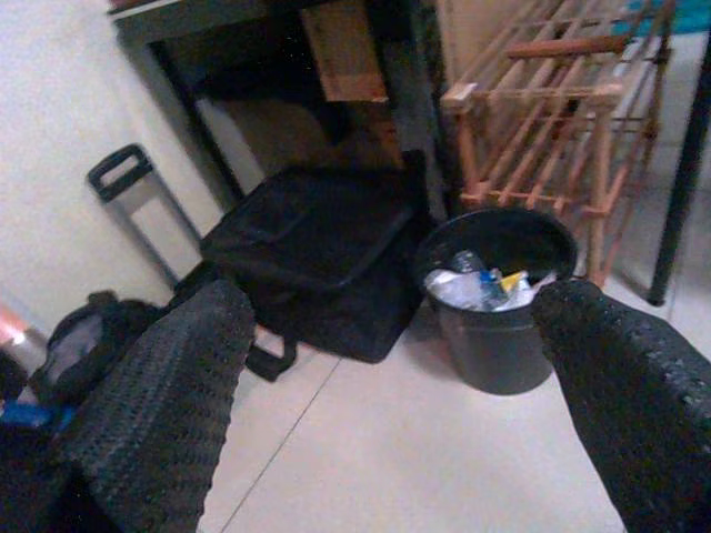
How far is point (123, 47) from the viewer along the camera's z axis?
38.57 inches

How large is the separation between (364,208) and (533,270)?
13.31 inches

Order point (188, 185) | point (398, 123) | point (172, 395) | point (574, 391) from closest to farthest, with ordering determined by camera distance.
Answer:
point (172, 395) < point (574, 391) < point (398, 123) < point (188, 185)

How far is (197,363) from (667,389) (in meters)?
0.07

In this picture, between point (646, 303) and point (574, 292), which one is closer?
point (574, 292)

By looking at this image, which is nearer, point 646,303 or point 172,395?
point 172,395

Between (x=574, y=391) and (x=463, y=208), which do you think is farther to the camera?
(x=463, y=208)

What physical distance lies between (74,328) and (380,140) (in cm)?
75.4

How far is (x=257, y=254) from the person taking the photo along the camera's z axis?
35.74 inches

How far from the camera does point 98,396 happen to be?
6.3cm

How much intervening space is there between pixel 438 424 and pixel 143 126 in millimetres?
934

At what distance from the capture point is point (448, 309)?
2.323 ft

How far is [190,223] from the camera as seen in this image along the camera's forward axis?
119.1cm

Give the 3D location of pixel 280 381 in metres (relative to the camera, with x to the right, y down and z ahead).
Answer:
(-0.166, 0.240, 0.954)

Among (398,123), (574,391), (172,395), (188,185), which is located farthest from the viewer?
(188,185)

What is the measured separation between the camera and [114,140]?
1013mm

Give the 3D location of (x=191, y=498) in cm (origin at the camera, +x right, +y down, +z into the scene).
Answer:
(-2.7, 3.7, 7.1)

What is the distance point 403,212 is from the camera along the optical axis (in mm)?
854

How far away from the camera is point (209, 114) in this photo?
114.6 centimetres

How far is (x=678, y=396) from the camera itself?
0.06 meters

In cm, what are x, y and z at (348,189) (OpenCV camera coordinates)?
(-2.3, -16.8, 96.6)

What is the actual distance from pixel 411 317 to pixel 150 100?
0.80 meters

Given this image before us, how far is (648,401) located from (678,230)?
82.7 cm
